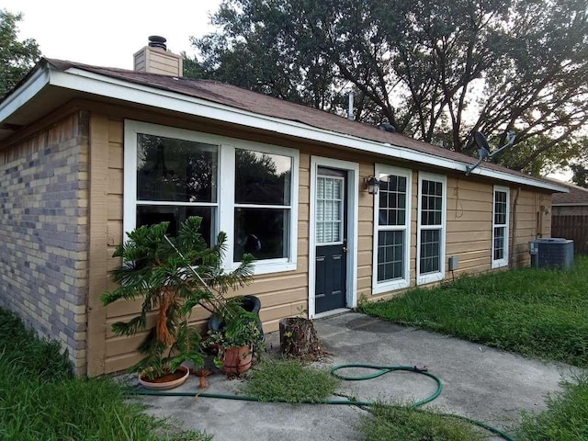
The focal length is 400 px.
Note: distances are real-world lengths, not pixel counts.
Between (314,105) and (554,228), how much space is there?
397 inches

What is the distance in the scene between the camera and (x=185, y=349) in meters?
2.95

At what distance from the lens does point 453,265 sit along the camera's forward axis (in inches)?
284

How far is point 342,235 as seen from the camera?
538 centimetres

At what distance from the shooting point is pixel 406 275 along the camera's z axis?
6320 millimetres

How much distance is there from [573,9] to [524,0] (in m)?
1.38

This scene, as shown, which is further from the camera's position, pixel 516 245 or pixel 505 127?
pixel 505 127

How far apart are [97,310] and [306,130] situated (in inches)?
101

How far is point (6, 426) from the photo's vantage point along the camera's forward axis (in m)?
2.12

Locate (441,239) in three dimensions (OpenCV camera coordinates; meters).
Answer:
(2.60, 0.33, 6.99)

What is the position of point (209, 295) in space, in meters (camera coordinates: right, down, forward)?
(-0.60, 0.54, 2.85)

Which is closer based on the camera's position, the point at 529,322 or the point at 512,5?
the point at 529,322

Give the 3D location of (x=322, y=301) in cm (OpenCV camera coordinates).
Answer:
(36, 105, 512)

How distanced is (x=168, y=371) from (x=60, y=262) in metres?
1.28

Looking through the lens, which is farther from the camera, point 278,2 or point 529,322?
point 278,2

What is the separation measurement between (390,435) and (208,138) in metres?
2.80

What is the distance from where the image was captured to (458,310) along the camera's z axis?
201 inches

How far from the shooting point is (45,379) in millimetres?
2891

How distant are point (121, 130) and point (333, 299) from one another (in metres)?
3.34

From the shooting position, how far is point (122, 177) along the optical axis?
10.4ft

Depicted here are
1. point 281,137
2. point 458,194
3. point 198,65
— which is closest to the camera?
point 281,137

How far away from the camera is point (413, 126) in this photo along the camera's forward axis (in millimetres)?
17797

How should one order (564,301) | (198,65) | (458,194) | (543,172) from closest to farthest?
(564,301), (458,194), (198,65), (543,172)
